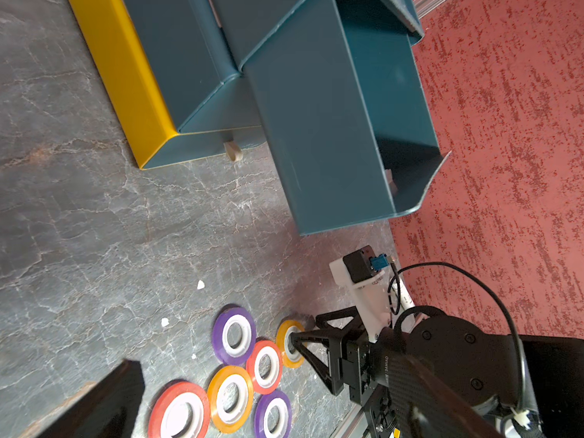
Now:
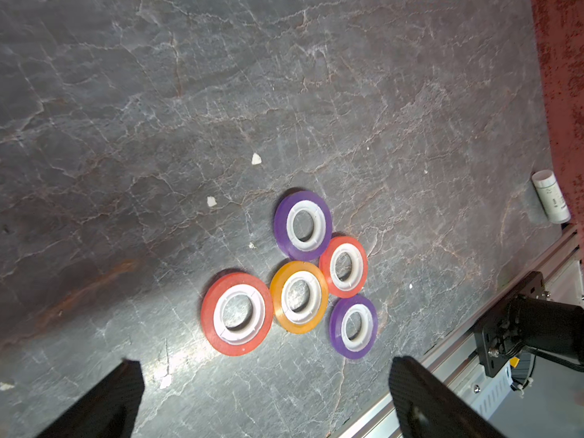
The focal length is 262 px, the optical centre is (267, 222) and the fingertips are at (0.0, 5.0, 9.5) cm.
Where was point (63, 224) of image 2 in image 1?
[40, 354]
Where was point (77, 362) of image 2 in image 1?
out of view
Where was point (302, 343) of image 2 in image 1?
out of view
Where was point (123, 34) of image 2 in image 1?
[111, 201]
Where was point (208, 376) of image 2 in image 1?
out of view
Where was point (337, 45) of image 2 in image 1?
[257, 201]
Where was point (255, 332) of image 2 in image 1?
[194, 437]
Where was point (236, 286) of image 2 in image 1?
[181, 395]
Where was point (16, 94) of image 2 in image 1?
[21, 249]
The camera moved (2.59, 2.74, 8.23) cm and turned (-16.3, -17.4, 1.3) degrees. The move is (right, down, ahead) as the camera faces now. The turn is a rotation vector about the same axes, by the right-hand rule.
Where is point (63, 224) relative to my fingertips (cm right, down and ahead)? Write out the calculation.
Same point in image 1: (40, 354)
Lens distortion: small
With the camera's turn undone = (40, 354) rotated by (16.3, 17.4, -1.3) degrees = (167, 259)
Disparity in x = 167 − 63 = 104 px
Pixels from centre = 167 − 267 = -100 px
Depth = (focal length × move right − pixels from centre × move ahead) / disparity = (262 × 2.59 − (-100) × 8.23) / 104 = (678.58 − (-823)) / 104 = 1501.58 / 104 = 14.4 cm
Right of the camera = (x − centre x) × depth / focal length = (63 − 267) × 14.4 / 262 = -11.2 cm
Down from the camera = (y − centre y) × depth / focal length = (224 − 222) × 14.4 / 262 = 0.1 cm
From the fingertips = (right, down, depth) − fingertips = (-11.2, 0.1, 14.4) − (0.0, 5.0, 9.5) = (-11.2, -4.9, 4.9) cm
Is that point where the fingertips would close? no
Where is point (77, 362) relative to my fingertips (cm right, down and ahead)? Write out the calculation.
Same point in image 1: out of view, so can't triangulate
Depth by eye ≈ 15.0 cm
Right of the camera ≈ -10.9 cm
Down from the camera ≈ 7.5 cm
From the fingertips = (right, down, depth) − fingertips = (-10.9, 7.5, 15.0) − (0.0, 5.0, 9.5) = (-10.9, 2.5, 5.5) cm
Is that point where the fingertips would close? no
